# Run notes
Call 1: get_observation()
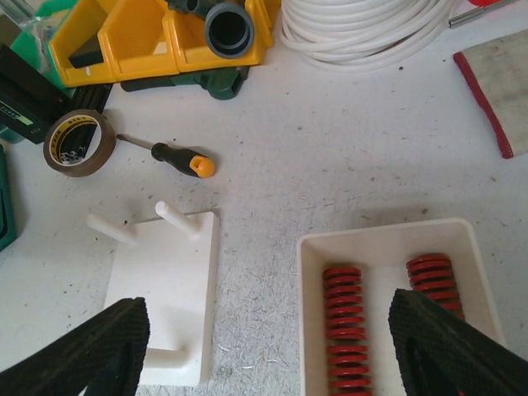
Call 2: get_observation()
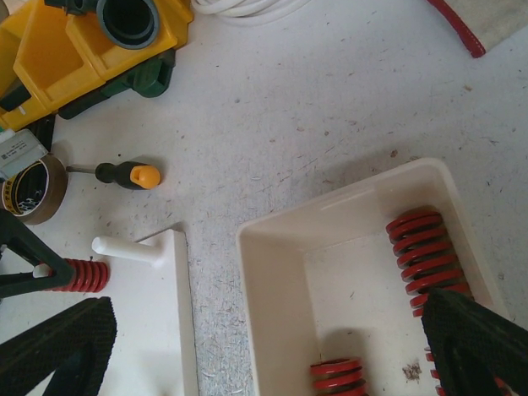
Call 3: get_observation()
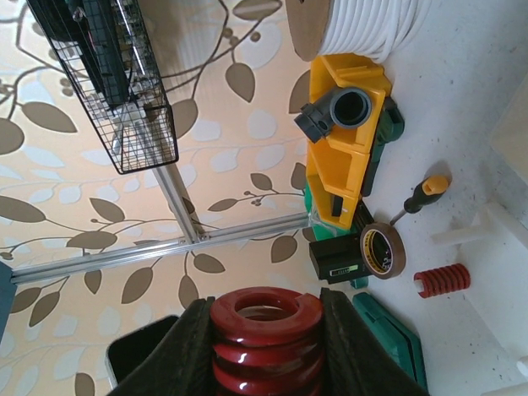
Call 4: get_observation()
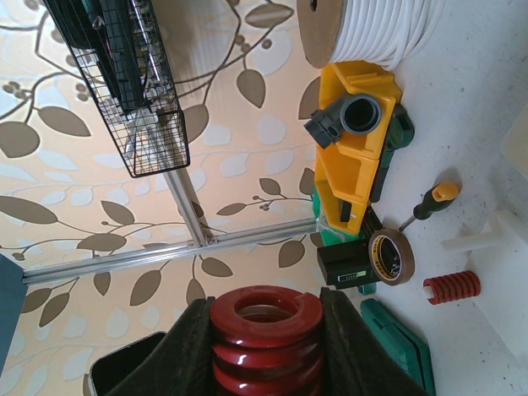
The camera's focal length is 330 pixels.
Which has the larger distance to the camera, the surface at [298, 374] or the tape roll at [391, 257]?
the tape roll at [391, 257]

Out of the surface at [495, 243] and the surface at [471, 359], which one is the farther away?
the surface at [471, 359]

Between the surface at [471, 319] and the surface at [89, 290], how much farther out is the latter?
about 0.486m

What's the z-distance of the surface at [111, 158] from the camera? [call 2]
about 0.386m

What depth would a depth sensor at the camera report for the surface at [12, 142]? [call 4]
about 0.597m

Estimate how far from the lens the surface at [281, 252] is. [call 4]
about 0.931m

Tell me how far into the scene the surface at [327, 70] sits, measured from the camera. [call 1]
about 0.385m

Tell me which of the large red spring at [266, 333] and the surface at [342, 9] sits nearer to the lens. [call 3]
the large red spring at [266, 333]

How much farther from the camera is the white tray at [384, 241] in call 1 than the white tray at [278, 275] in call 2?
0.030m

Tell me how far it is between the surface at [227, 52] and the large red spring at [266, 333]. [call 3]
about 0.550m

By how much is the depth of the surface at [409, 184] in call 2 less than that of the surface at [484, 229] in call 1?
0.098m

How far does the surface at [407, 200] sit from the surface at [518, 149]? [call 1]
about 0.093m

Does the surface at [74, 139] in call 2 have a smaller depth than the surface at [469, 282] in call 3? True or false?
false

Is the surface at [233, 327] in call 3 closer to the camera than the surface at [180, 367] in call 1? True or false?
true

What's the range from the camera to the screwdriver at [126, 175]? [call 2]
about 0.319m

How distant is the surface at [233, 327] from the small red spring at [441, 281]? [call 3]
about 0.357m

